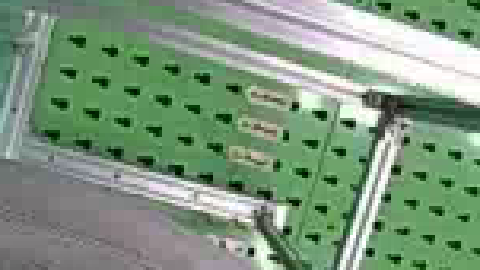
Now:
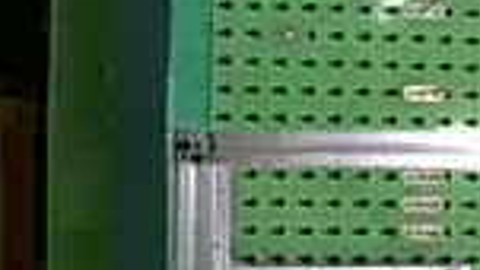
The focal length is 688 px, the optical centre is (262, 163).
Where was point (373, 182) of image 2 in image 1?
[211, 87]
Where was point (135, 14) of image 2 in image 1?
out of view
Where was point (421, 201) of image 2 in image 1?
[259, 124]
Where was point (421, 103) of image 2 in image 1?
hidden
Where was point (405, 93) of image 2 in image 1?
hidden
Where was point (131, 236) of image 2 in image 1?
out of view
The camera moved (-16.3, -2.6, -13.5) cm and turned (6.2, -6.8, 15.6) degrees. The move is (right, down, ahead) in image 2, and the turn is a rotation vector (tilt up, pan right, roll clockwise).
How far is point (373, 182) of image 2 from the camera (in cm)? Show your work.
Same point in image 1: (211, 87)
Lens distortion: small
With the camera's turn undone = (211, 87) rotated by (-6.2, 6.8, -15.6) degrees = (284, 166)
Disparity in x = 284 − 373 = -89 px
Pixels from centre = 284 − 262 = 22 px
Depth = (focal length × move right − pixels from centre × move ahead) / disparity = (688 × (-16.3) − 22 × (-13.5)) / (-89) = (-11214.4 − (-297)) / (-89) = -10917.4 / (-89) = 122.7 cm
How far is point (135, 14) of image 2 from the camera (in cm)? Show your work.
Same point in image 1: out of view, so can't triangulate
Estimated depth ≈ 34.4 cm
